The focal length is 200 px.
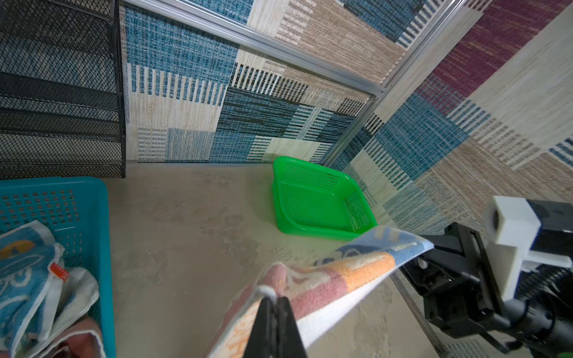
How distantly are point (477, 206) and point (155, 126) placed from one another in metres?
0.898

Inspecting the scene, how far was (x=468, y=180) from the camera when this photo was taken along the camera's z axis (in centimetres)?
56.5

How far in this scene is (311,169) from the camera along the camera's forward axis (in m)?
0.747

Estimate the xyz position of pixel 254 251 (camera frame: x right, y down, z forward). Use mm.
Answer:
(-57, 197, 539)

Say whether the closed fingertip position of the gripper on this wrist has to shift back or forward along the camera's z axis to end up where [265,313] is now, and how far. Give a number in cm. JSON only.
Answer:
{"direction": "back", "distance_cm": 1.8}

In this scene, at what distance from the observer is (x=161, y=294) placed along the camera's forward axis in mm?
398

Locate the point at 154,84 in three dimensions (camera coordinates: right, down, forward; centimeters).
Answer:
(-27.5, -18.7, 45.6)

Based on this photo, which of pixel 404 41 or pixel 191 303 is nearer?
pixel 191 303

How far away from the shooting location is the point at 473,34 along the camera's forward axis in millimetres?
548

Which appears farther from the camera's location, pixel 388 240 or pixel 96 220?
pixel 96 220

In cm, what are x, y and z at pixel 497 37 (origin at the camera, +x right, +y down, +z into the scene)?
(57.0, -32.3, 51.1)

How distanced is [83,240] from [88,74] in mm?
304

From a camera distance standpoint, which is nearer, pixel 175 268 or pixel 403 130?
pixel 175 268

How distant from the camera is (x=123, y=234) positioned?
433mm

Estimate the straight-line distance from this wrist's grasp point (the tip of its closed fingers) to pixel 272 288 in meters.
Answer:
0.006

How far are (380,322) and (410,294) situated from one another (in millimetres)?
205

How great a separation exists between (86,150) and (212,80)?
32.5 cm

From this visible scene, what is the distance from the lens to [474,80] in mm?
548

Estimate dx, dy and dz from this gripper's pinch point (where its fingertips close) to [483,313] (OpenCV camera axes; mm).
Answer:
(193, 71, 91)

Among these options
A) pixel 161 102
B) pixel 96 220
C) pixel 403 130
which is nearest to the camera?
pixel 96 220

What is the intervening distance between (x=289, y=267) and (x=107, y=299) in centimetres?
31.4

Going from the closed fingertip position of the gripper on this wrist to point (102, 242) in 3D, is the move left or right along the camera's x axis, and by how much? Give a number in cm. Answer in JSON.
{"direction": "left", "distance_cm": 27.6}

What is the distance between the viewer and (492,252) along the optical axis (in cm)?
19.7

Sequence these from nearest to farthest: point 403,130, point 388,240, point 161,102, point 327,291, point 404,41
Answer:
1. point 327,291
2. point 388,240
3. point 161,102
4. point 404,41
5. point 403,130

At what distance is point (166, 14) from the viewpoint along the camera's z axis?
347 mm

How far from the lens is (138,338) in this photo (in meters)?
0.347

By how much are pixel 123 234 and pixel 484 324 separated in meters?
0.575
